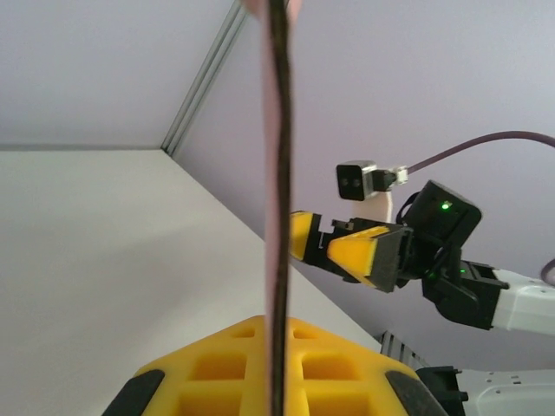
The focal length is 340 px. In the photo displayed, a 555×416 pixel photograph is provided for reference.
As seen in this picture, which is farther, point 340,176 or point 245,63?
point 245,63

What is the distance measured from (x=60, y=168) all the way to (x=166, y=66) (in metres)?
0.329

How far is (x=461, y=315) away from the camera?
0.369m

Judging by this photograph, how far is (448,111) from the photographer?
2.130ft

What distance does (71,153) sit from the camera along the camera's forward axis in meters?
0.653

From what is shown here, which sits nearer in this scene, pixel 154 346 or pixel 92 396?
pixel 92 396

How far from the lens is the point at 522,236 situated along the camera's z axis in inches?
24.99

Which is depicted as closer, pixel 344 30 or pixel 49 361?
pixel 49 361

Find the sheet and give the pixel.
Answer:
[277, 172]

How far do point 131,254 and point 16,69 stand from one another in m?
0.343

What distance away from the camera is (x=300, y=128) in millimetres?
787

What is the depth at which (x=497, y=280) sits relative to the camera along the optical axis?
1.240 ft

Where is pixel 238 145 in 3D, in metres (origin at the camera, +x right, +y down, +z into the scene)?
(-0.090, -0.159, 0.862)

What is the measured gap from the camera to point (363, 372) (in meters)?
0.063

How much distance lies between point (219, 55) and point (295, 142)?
28.5 cm

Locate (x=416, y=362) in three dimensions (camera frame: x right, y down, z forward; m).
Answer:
(0.308, 0.335, 0.730)

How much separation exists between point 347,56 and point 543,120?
37.8 cm

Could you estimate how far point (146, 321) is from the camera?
44.5 cm
